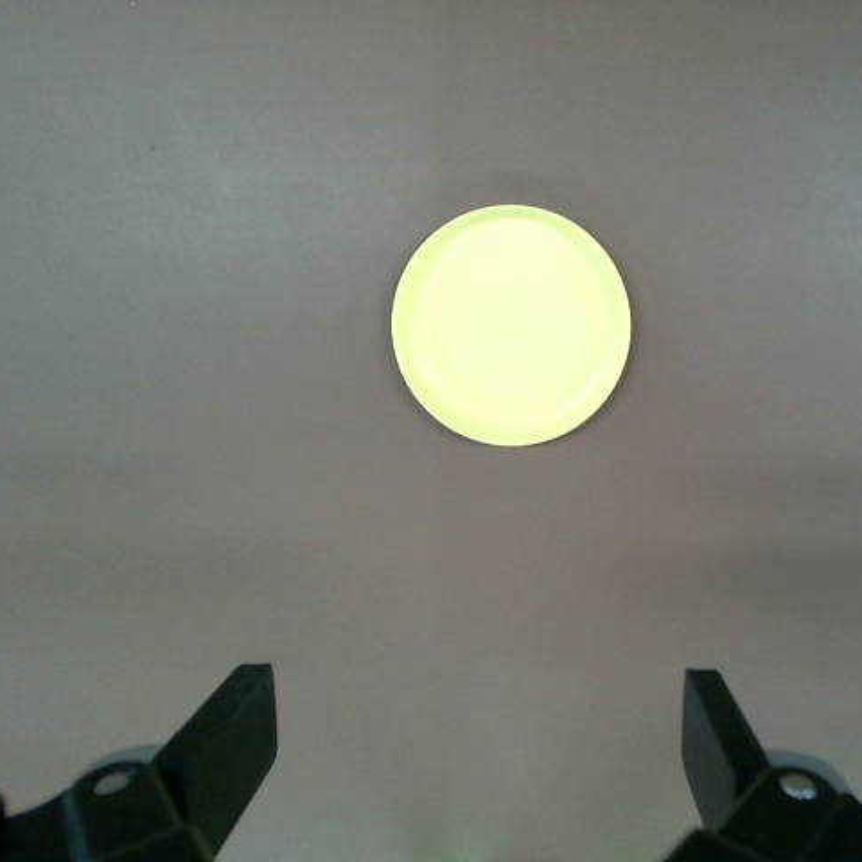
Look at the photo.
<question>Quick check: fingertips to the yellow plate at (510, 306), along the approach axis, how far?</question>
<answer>0.396 metres</answer>
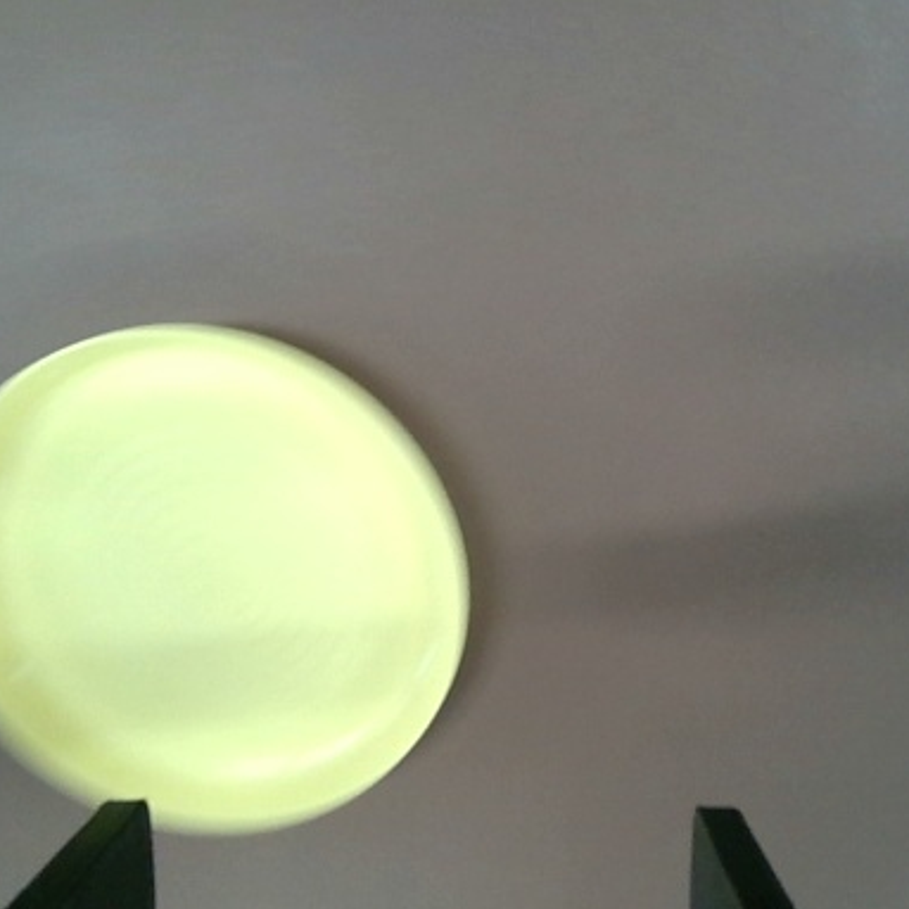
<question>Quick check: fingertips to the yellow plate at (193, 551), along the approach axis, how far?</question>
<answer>0.163 metres</answer>
